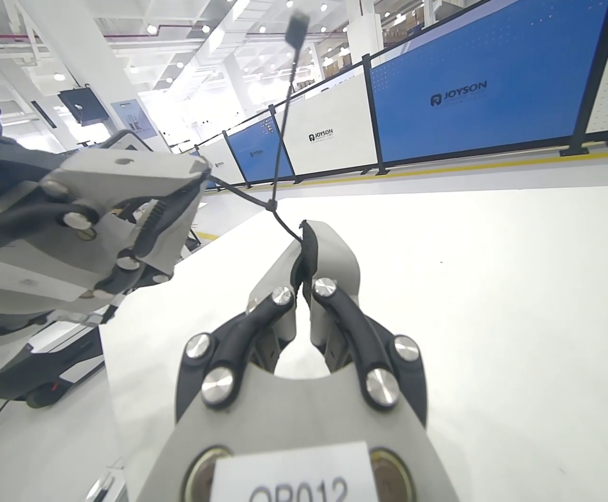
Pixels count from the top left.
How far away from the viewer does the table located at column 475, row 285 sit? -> about 0.240 m
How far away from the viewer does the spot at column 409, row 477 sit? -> about 0.045 m
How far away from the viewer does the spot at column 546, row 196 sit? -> about 0.327 m
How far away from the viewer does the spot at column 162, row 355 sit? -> about 0.294 m
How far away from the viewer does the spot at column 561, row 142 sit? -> about 1.369 m
